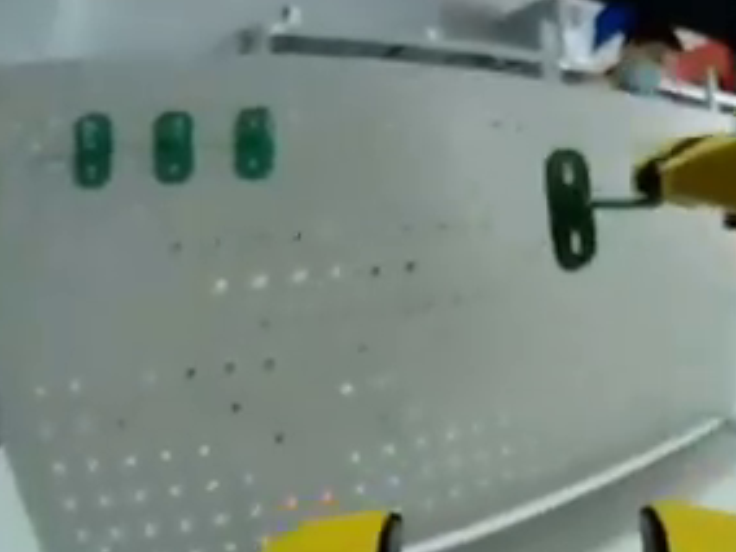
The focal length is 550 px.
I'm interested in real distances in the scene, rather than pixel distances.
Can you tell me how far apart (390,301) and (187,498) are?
0.195 meters

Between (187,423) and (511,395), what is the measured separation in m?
0.246

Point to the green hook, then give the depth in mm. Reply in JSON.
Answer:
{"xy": [571, 208], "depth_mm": 171}

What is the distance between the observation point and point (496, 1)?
9.902 ft

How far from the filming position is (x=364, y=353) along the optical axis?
37.2cm

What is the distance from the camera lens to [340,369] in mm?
366

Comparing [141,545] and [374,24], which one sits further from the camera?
[374,24]

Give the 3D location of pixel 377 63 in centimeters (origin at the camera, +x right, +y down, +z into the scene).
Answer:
(0.1, -14.2, 35.4)

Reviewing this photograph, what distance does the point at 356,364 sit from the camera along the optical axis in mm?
370

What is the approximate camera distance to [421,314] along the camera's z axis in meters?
0.384

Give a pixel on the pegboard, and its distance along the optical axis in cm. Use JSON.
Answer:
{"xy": [351, 320], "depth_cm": 36.6}

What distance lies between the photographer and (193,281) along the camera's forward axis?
1.075 ft

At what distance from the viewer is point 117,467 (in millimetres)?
317

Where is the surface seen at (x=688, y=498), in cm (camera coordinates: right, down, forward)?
(27.5, 20.8, 40.6)

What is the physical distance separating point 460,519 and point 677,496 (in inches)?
8.02

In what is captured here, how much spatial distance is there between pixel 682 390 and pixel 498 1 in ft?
10.273

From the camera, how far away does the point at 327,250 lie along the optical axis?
1.170 ft

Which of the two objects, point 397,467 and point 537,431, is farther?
point 537,431

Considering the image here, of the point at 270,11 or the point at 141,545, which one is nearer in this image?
the point at 141,545
